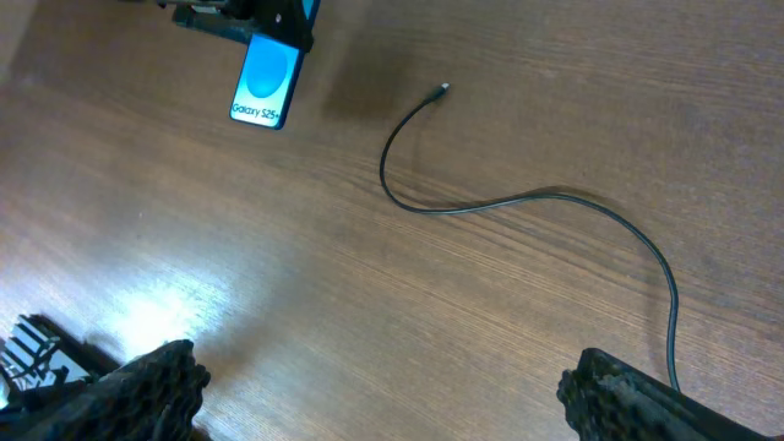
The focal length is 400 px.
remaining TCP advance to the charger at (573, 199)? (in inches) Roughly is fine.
approx. 10 inches
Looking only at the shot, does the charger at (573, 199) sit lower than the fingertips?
no
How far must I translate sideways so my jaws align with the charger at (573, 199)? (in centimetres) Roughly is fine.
right: 16 centimetres
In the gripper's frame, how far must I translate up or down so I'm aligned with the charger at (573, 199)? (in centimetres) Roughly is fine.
down: 6 centimetres
